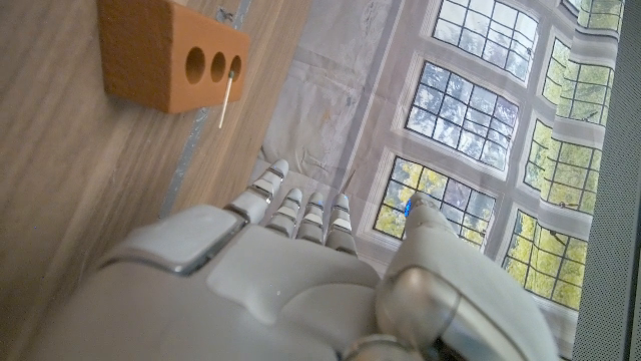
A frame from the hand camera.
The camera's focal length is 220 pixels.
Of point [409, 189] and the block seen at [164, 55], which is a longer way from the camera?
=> point [409, 189]
